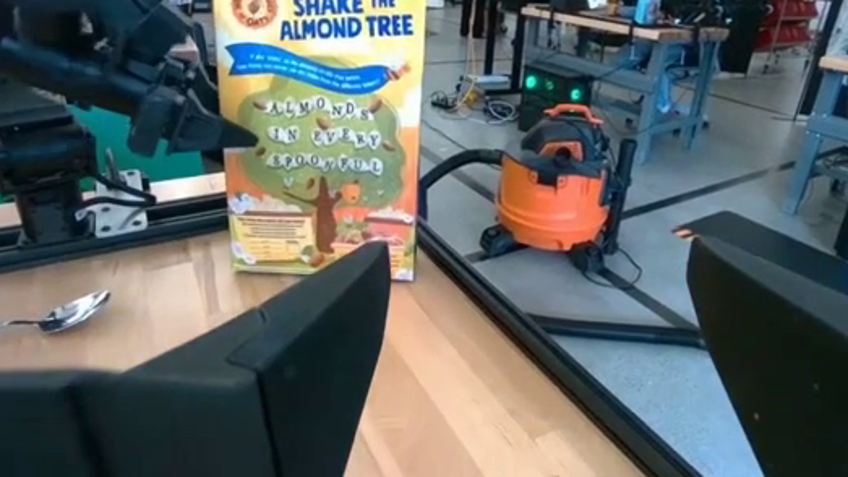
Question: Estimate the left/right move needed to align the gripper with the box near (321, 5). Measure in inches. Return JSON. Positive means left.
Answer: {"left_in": 6.0}

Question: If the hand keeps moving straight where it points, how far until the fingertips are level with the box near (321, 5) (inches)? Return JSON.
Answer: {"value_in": 15.8}

